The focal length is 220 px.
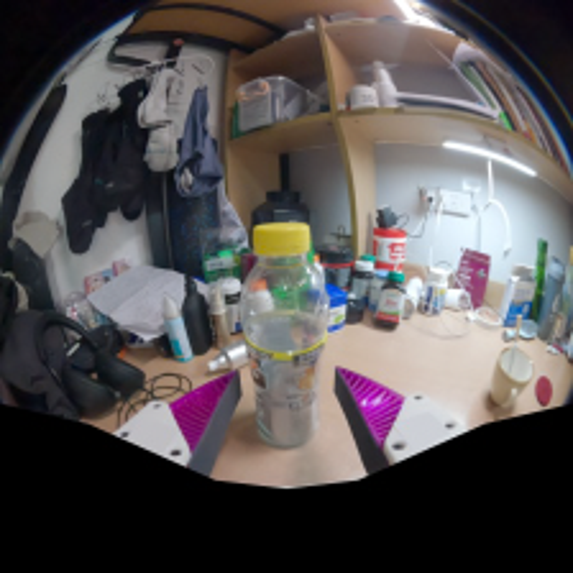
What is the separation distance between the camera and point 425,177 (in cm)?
59.2

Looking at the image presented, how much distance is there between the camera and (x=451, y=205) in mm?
570

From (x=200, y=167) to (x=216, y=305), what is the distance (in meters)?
0.33

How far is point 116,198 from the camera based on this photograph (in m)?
0.35

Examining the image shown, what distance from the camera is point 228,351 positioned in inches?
13.25

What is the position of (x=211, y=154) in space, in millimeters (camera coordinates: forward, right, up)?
(460, -190, 322)

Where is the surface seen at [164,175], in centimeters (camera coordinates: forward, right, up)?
(49.9, -34.4, 30.8)

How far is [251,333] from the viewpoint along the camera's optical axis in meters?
0.16

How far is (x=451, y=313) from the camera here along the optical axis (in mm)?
475

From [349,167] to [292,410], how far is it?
19.96 inches

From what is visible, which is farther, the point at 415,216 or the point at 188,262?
the point at 415,216

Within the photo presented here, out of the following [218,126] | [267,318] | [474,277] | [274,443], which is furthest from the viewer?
[218,126]

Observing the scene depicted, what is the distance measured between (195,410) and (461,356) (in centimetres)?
44.9

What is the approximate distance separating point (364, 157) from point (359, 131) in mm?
80

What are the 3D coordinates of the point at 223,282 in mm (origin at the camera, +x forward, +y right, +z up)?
(427, -126, 5)

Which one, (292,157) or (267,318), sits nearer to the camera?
(267,318)

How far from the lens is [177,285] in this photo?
1.471 feet

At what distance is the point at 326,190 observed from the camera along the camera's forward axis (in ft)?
2.67

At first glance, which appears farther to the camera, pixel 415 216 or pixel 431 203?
pixel 415 216

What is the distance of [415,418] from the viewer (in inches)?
2.77

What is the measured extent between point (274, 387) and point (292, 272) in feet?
0.31

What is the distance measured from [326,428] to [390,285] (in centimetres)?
32.4

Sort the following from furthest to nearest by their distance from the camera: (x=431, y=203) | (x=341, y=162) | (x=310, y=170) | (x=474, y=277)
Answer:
(x=310, y=170)
(x=341, y=162)
(x=431, y=203)
(x=474, y=277)
